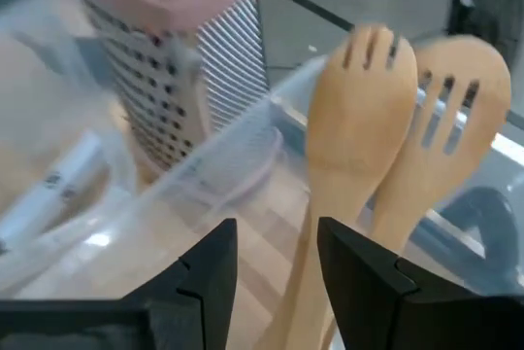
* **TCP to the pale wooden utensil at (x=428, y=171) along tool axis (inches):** 2.7
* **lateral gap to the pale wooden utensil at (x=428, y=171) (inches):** right: 3.5
